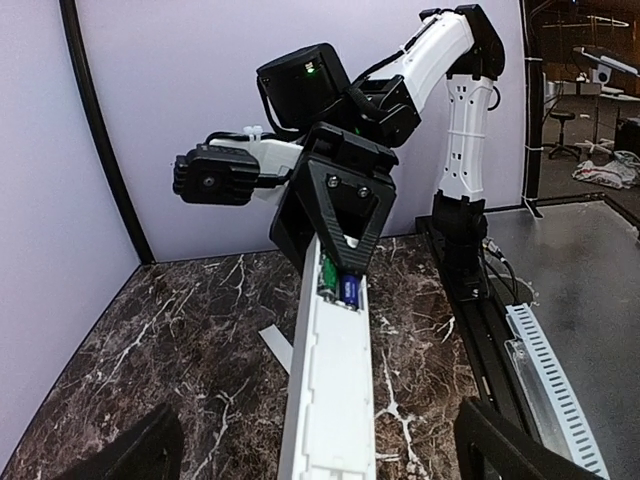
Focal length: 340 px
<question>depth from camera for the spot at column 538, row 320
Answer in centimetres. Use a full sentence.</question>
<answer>The spot at column 538, row 320 sits 43.7 centimetres from the camera.</answer>
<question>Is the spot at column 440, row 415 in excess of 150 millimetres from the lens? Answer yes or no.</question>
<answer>Yes</answer>
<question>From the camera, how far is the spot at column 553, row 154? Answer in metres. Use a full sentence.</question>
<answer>The spot at column 553, row 154 has a depth from the camera of 3.036 metres.</answer>
